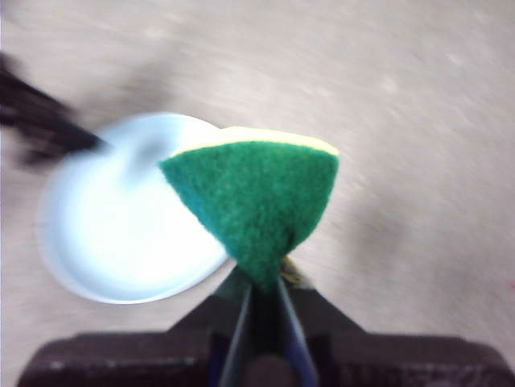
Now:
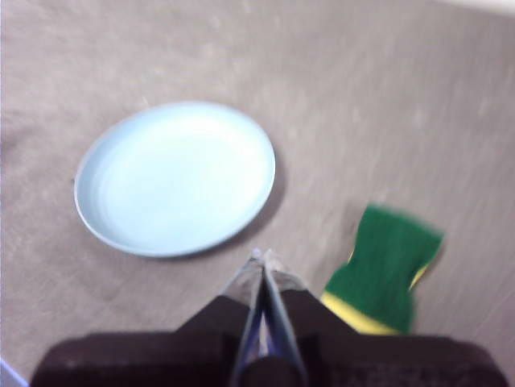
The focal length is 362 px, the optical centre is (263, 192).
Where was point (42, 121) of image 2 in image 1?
out of view
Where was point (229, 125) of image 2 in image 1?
[192, 134]
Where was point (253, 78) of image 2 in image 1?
[207, 65]
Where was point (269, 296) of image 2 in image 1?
on the gripper
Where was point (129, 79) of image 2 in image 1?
[71, 88]
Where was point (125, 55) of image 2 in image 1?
[60, 57]
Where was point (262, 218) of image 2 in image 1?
hidden
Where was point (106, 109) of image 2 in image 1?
hidden
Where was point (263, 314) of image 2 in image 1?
on the gripper
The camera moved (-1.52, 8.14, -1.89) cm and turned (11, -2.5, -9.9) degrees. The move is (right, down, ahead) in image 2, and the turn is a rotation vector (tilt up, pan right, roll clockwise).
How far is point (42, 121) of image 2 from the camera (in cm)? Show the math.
In image 1: out of view, so can't triangulate
Depth ≈ 46.2 cm
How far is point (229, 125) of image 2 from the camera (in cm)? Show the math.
In image 1: (192, 134)
Lens distortion: small
Without the rotation = (192, 134) rotated by (-11, 2.5, 9.9) degrees = (214, 194)
Disparity in y = 194 - 125 = 69 px
Pixels from centre = 194 - 192 = 2 px
Depth = (focal length · move down - pixels from centre · move ahead) / disparity = (362 · 8.14 - 2 · (-1.89)) / 69 = (2946.68 - (-3.78)) / 69 = 2950.46 / 69 = 42.8 cm
